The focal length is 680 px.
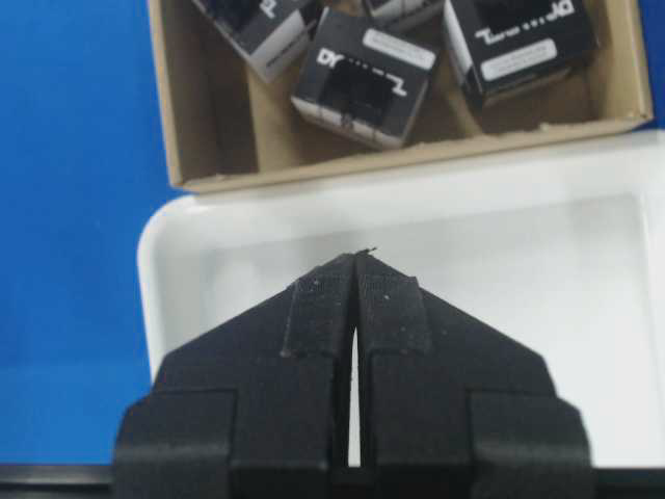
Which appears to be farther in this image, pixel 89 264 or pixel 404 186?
pixel 89 264

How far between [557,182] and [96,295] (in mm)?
264

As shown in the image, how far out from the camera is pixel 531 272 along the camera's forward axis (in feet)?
1.197

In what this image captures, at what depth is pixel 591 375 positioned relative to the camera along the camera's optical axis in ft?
1.185

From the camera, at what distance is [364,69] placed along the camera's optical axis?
12.72 inches

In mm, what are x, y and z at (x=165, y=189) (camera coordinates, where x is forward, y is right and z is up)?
(388, -93, 40)

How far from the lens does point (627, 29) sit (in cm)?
29.8

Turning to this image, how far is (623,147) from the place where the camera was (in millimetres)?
322

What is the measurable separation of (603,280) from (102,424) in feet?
0.958

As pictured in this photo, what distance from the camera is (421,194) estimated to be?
1.141 ft

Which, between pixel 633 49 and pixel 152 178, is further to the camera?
pixel 152 178

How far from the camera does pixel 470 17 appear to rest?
319mm

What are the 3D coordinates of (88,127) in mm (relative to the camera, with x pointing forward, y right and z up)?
(393, -139, 77)

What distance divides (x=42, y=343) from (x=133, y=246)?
0.079m

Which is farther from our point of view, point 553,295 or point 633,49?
point 553,295

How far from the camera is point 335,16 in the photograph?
0.326m

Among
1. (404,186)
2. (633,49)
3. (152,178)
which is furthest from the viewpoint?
(152,178)

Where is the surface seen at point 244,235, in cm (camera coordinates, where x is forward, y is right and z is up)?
(37.2, -4.6, 1.3)

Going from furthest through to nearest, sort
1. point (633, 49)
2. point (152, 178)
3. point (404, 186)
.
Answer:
point (152, 178), point (404, 186), point (633, 49)

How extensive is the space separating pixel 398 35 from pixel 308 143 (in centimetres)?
8.3

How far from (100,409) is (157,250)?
0.110m

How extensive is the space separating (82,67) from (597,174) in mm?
293

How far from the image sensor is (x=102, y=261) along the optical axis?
392 mm
